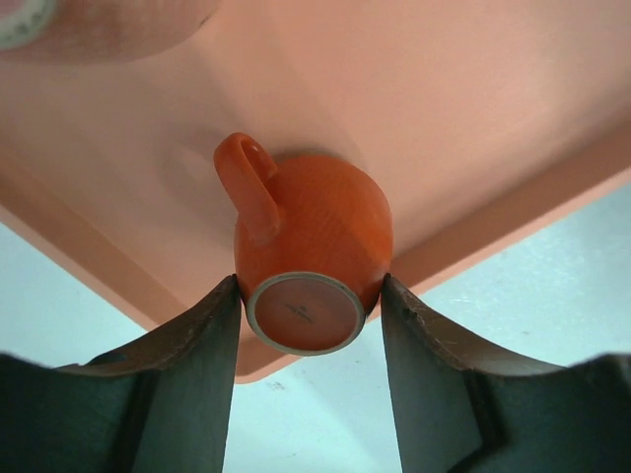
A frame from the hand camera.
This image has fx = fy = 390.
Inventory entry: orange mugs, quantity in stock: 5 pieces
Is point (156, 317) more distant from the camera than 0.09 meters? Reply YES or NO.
YES

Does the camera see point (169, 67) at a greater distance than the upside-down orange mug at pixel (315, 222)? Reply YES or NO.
YES

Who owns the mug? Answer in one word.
Unknown

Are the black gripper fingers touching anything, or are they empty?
They are closed in around the base end of a mug.

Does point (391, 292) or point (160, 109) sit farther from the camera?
point (160, 109)

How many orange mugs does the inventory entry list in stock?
5 pieces

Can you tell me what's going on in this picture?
A black two-fingered gripper is at the base of an orange mug in a peach-coloured tray on a pale surface, with part of another rounded object in the corner.

